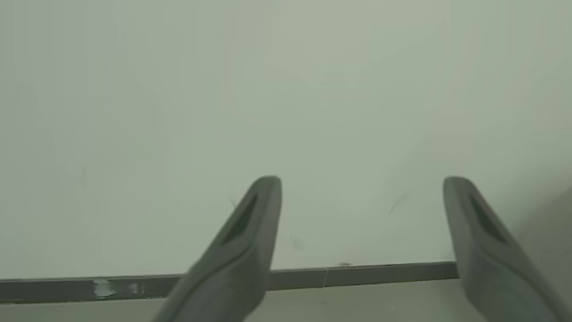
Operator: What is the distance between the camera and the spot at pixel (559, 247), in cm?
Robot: 54.7cm
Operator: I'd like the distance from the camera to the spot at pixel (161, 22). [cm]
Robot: 48.6cm
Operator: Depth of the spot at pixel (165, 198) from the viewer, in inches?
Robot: 24.7in
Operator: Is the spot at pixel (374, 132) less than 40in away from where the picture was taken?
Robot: yes
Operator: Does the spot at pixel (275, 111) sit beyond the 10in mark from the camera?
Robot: yes
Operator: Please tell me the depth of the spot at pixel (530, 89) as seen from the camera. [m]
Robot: 0.571m
